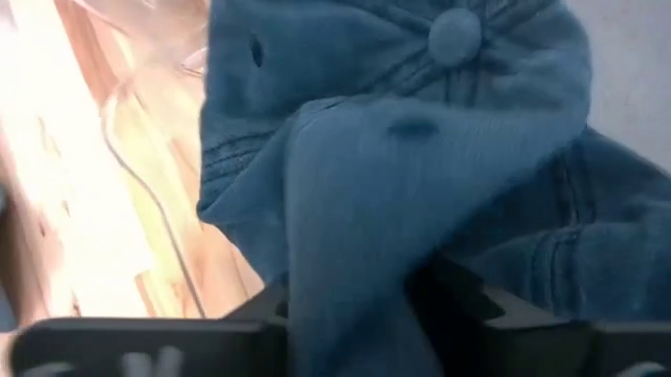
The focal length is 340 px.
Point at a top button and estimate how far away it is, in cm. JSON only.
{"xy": [455, 36], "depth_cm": 10.2}
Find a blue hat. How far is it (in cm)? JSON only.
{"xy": [385, 169], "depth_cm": 7.3}
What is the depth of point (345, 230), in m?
0.070
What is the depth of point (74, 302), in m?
0.274
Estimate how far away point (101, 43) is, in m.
0.323
